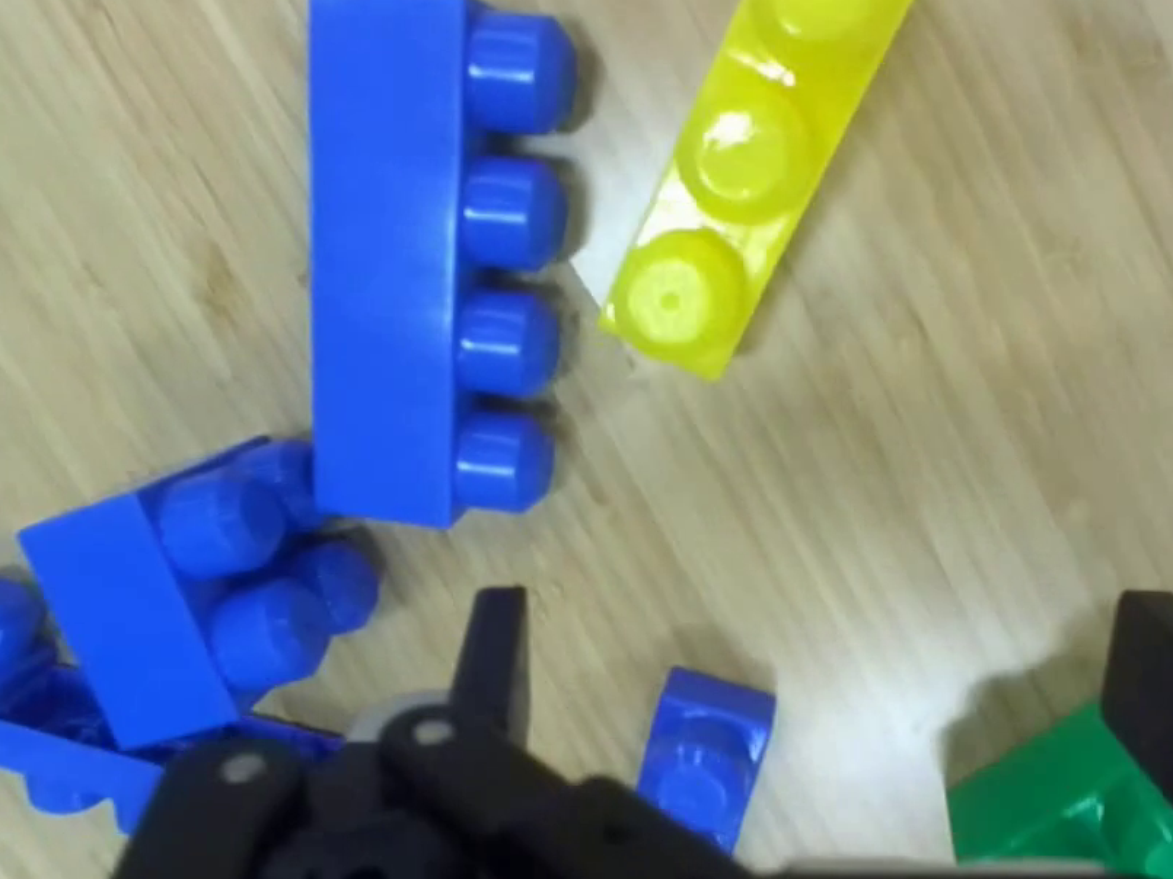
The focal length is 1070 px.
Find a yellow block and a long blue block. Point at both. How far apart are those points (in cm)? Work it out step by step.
Yellow block: pixel (765, 175), depth ~ 21.3 cm
Long blue block: pixel (388, 263), depth ~ 26.1 cm
Offset across the image ~ 8.6 cm
Depth offset = 26.1 - 21.3 = 4.8 cm
Distance = sqrt(offset across the image**2 + depth offset**2) = sqrt(8.6**2 + 4.8**2) = 9.8 cm
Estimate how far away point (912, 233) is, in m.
0.260
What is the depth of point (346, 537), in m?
0.326
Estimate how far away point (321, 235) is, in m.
0.261
